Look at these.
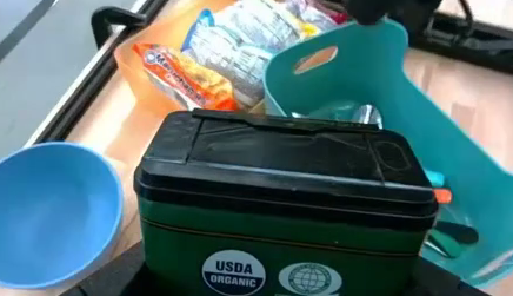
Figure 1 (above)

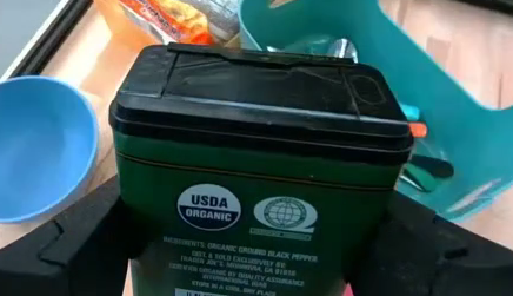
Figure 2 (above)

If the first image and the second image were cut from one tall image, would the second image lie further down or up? down
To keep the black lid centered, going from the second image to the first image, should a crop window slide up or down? down
